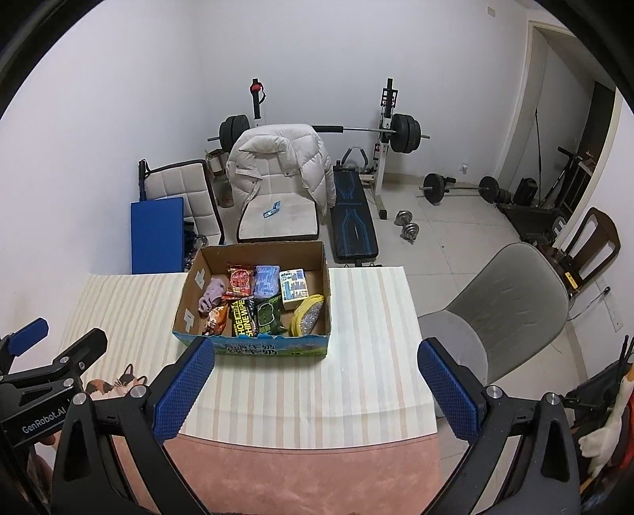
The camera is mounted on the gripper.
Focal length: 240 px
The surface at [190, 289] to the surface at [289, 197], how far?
approx. 97 cm
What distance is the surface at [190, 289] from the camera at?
approx. 53 cm
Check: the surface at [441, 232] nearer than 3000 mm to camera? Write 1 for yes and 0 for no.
1
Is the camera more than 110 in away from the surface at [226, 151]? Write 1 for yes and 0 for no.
0
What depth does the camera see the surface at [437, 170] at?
approx. 209 cm
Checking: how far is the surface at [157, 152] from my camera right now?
approx. 105 cm
